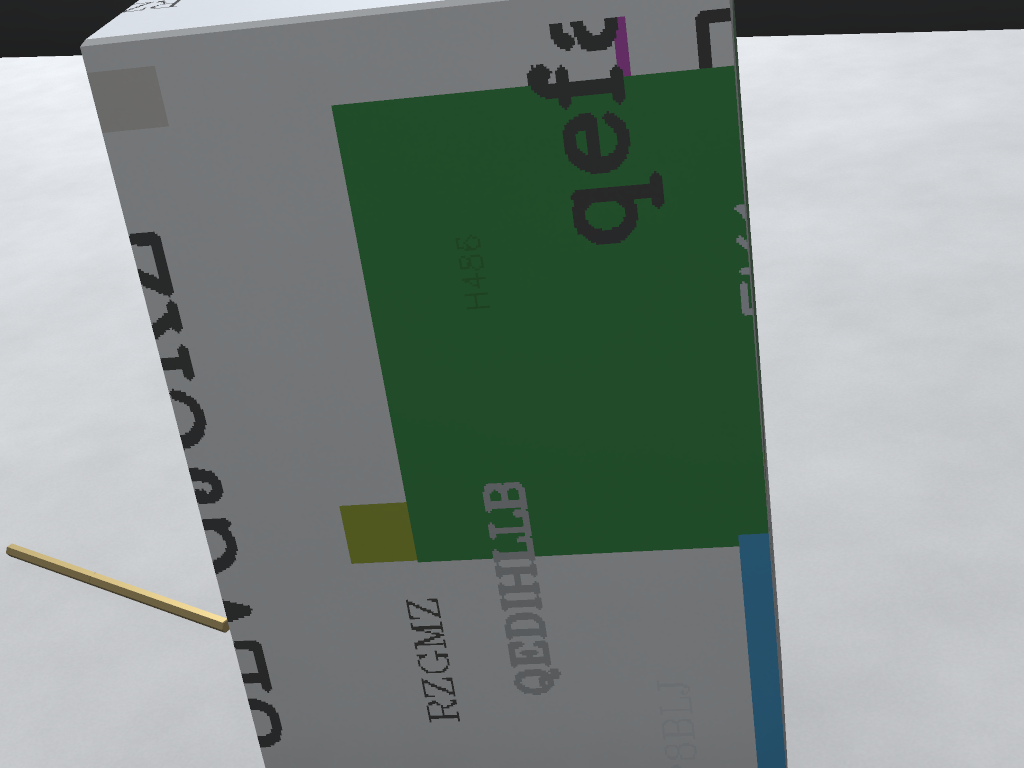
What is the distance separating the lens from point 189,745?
1.138 feet

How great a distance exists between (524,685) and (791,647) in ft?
0.310

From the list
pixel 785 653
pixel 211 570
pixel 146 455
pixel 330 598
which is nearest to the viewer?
pixel 330 598

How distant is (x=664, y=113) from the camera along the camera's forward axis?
0.227 meters

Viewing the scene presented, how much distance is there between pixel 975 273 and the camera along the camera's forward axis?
0.514 meters

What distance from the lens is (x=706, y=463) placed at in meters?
0.252

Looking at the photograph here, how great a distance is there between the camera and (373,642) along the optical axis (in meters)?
0.276

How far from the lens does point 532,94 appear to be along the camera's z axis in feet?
0.748

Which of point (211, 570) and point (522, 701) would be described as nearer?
point (522, 701)

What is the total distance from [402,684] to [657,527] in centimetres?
5.6

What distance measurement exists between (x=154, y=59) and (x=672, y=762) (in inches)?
5.83

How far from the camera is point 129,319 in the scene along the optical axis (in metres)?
0.577

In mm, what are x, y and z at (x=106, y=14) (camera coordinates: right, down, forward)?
(-246, -224, 960)

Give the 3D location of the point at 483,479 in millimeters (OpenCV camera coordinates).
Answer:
(-5, 16, 258)

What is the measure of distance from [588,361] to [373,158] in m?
0.046

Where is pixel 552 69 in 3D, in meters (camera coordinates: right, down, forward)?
(0.006, -0.045, 0.226)

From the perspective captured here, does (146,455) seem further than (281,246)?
Yes

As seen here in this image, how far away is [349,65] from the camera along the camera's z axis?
9.02 inches

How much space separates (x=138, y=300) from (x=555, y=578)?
364 mm

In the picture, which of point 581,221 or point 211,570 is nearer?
point 581,221

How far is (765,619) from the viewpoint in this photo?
264mm

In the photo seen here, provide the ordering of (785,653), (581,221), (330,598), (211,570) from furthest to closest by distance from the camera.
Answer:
(211,570)
(785,653)
(330,598)
(581,221)

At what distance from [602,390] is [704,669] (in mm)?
56
